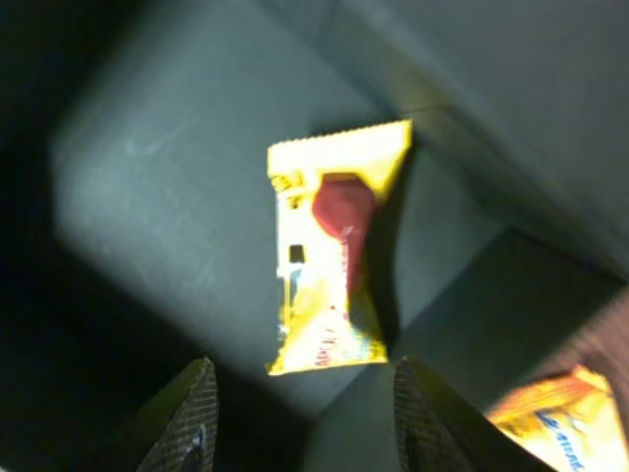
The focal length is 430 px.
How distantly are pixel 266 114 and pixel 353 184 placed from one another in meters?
0.049

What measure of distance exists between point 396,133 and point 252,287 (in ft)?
0.319

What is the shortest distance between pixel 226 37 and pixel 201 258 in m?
0.098

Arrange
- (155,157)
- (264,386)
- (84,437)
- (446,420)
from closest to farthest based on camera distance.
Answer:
(446,420), (84,437), (155,157), (264,386)

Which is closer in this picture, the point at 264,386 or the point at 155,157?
the point at 155,157

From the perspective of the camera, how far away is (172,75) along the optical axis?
0.178 m

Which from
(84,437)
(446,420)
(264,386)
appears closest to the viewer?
(446,420)

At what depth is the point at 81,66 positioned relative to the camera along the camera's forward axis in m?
0.171

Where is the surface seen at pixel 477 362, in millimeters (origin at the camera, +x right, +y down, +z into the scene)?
(59, 46, 155)

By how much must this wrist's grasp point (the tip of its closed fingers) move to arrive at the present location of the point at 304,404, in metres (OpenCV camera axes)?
(-0.002, 0.054, 0.128)

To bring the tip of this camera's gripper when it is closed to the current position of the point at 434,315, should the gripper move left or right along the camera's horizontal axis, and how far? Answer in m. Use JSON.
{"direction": "right", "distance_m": 0.059}

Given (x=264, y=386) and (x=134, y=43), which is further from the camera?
(x=264, y=386)

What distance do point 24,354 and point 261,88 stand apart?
0.491 ft

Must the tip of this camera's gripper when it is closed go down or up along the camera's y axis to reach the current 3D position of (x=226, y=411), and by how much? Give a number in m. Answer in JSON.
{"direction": "down", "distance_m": 0.058}

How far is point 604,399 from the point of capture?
206mm

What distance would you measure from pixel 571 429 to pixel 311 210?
16.1 centimetres

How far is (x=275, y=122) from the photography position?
0.604ft

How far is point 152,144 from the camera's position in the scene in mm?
185

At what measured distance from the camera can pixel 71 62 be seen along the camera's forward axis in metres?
0.165

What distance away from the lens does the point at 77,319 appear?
205 mm

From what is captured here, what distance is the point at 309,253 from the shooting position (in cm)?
18.1

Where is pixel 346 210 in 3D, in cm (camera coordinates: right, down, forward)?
(1.3, -1.0, 17.3)

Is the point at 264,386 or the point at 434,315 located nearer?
the point at 434,315

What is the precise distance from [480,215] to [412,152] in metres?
0.044

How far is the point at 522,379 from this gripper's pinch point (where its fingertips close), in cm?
8.0

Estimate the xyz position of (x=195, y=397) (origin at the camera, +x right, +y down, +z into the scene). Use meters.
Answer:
(-0.022, 0.029, 0.076)

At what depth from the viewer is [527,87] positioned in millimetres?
169
